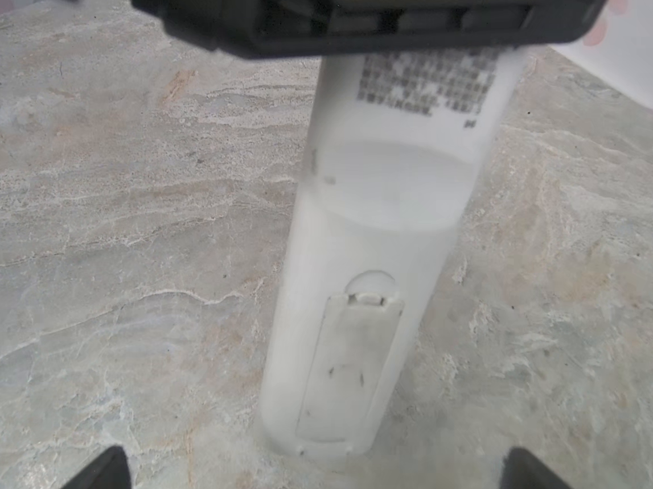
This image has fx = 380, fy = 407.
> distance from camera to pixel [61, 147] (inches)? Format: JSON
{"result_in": 13.1}
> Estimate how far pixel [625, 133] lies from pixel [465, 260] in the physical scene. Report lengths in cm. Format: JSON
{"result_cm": 25.6}
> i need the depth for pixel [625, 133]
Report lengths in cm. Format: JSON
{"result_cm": 41.6}
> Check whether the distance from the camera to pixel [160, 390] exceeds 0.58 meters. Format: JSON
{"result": false}
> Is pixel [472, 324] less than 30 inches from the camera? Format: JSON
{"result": true}
